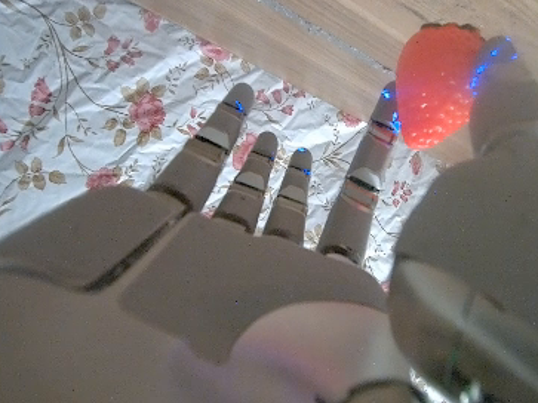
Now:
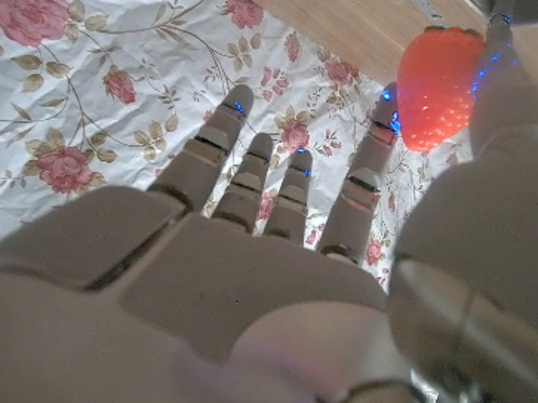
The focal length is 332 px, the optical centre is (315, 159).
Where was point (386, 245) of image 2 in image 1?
hidden
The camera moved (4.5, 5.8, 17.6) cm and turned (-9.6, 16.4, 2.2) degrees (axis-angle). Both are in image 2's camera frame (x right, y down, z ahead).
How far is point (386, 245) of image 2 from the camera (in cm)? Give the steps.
In image 1: hidden, so can't triangulate
Estimated depth ≈ 76.3 cm
